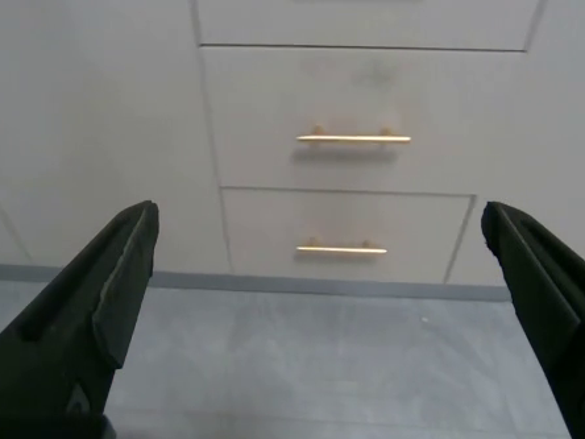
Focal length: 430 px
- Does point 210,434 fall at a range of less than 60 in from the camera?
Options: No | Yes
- Yes
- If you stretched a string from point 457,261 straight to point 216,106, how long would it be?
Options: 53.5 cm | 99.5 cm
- 53.5 cm
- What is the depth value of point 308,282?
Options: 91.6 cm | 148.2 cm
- 91.6 cm
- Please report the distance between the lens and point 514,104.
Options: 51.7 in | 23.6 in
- 23.6 in
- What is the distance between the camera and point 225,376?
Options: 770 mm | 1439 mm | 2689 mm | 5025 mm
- 770 mm
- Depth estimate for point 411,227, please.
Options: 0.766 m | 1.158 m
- 0.766 m
